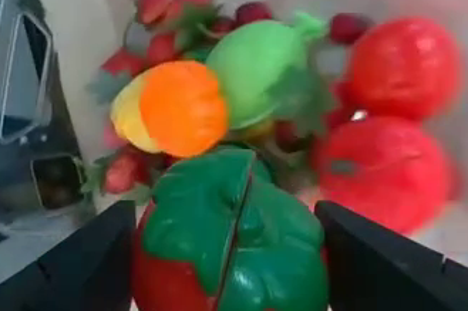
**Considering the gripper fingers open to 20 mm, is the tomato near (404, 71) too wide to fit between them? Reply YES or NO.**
YES

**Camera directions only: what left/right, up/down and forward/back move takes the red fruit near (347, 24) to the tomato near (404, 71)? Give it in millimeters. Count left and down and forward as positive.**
-19, 29, -25

